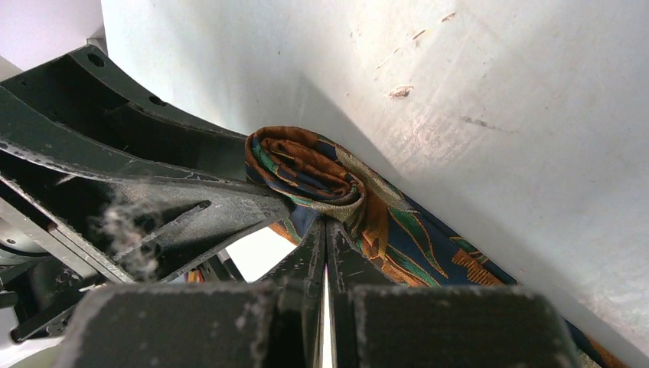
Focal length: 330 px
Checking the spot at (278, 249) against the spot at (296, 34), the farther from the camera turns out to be the spot at (278, 249).
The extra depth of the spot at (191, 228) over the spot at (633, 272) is 6.2 centimetres.
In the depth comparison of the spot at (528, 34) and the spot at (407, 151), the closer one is the spot at (528, 34).
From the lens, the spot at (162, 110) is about 16.9 centimetres away.
